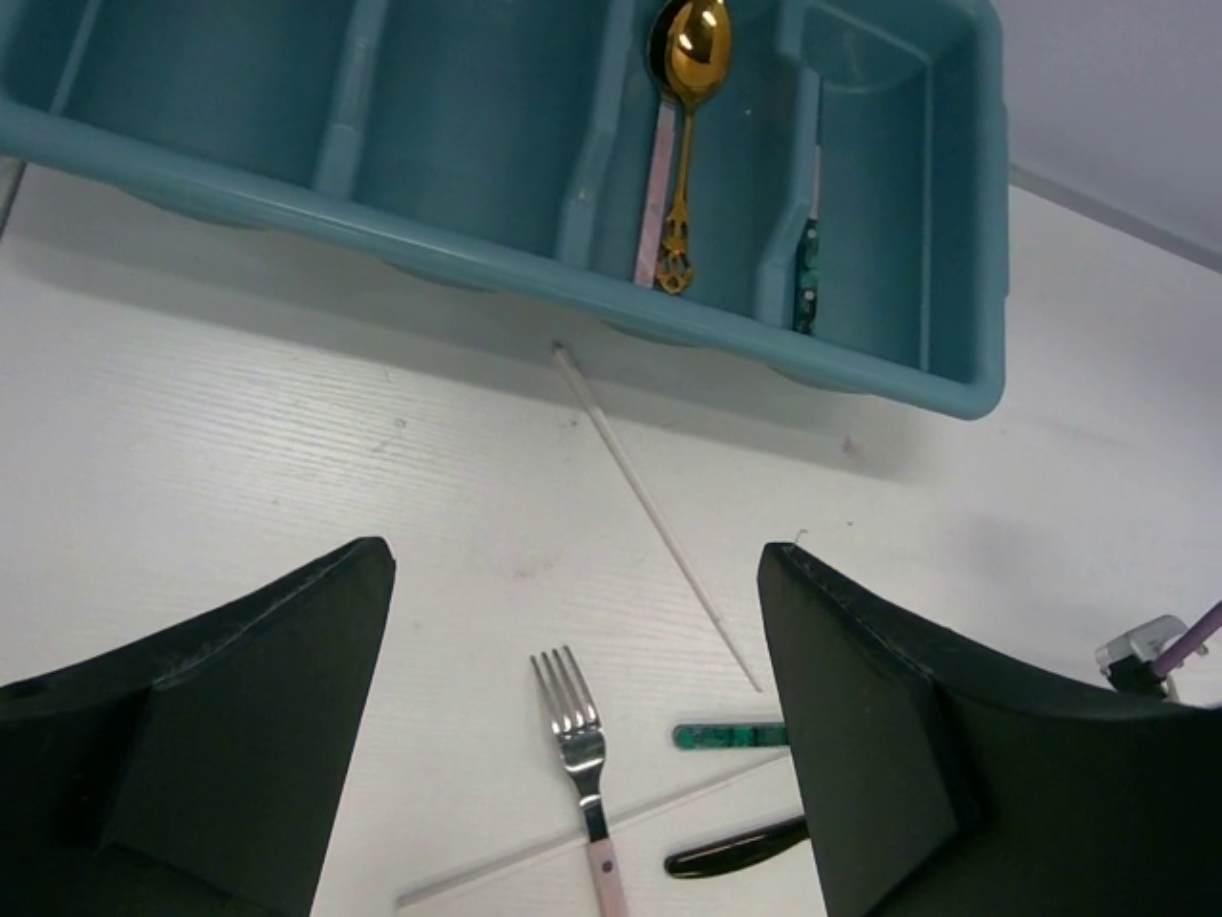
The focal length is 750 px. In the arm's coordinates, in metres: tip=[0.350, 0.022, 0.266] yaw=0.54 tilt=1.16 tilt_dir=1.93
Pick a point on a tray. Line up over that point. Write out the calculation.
Tray: pixel (478, 258)
Going straight down, the gripper lands at: (408, 615)
Error right in the image ~ 0.007 m
Error up in the image ~ 0.150 m
Image right, in the arm's axes = (cos(yaw), sin(yaw)) = (cos(0.54), sin(0.54)) = (0.858, 0.514)
Image up, in the arm's axes = (-sin(yaw), cos(yaw)) = (-0.514, 0.858)
Move = error right * image right + error up * image up = 0.007 * (0.858, 0.514) + 0.150 * (-0.514, 0.858) = (-0.071, 0.132) m
Target = tip + move = (0.350, 0.022) + (-0.071, 0.132) = (0.279, 0.154) m
Distance to move = sqrt((-0.071)**2 + 0.132**2) = 0.150 m
Lined up to begin with (within 0.02 m)? 0.150 >= 0.02, so no
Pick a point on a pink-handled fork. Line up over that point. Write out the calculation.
Pink-handled fork: pixel (577, 744)
Going straight down, the gripper lands at: (408, 615)
Error right in the image ~ 0.088 m
Error up in the image ~ -0.065 m
Image right, in the arm's axes = (cos(yaw), sin(yaw)) = (cos(0.54), sin(0.54)) = (0.858, 0.514)
Image up, in the arm's axes = (-sin(yaw), cos(yaw)) = (-0.514, 0.858)
Move = error right * image right + error up * image up = 0.088 * (0.858, 0.514) + (-0.065) * (-0.514, 0.858) = (0.109, -0.011) m
Target = tip + move = (0.350, 0.022) + (0.109, -0.011) = (0.459, 0.011) m
Distance to move = sqrt(0.109**2 + (-0.011)**2) = 0.110 m
Lined up to begin with (within 0.02 m)? 0.110 >= 0.02, so no
